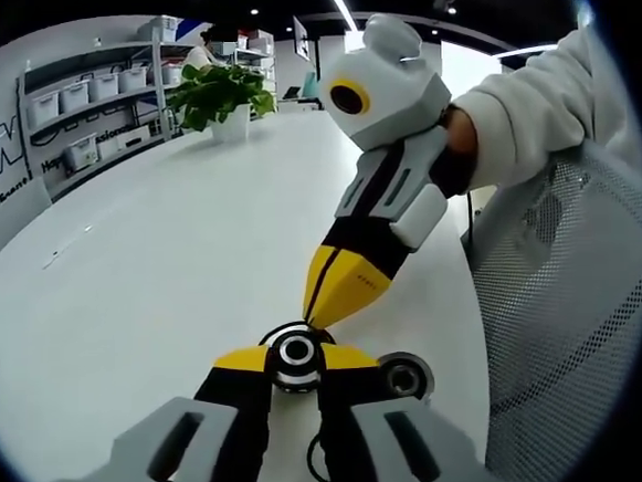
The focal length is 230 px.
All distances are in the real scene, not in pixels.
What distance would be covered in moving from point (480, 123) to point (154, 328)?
294 millimetres

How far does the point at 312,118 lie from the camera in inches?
45.51

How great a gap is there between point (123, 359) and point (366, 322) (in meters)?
0.195

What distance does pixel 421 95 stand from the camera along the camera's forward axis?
10.2 cm

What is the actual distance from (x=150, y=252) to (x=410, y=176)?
276 millimetres

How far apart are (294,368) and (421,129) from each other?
15.8cm

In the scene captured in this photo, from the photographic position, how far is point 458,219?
285mm

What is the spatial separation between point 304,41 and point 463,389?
92.39 inches

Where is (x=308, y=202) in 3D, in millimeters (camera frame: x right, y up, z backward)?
(-16, 52, -317)

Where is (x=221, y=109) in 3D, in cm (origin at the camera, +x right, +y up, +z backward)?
(-30.5, 41.4, -60.4)

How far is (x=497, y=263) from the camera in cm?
20.5

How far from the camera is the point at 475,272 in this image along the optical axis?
0.234 metres

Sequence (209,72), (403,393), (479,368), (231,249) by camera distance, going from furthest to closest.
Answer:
(209,72) → (231,249) → (479,368) → (403,393)

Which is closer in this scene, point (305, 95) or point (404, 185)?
point (404, 185)

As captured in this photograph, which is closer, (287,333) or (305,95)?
(287,333)

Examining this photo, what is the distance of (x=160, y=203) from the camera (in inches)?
13.06

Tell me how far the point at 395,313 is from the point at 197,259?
195 millimetres

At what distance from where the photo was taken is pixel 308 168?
436 millimetres

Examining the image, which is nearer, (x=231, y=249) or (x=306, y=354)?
(x=306, y=354)

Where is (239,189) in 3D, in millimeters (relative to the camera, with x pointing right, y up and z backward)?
(-133, 85, -361)

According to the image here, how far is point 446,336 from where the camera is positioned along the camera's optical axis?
0.148 m

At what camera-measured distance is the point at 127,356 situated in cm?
11.8

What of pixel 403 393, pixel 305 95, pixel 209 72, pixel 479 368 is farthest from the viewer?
pixel 305 95
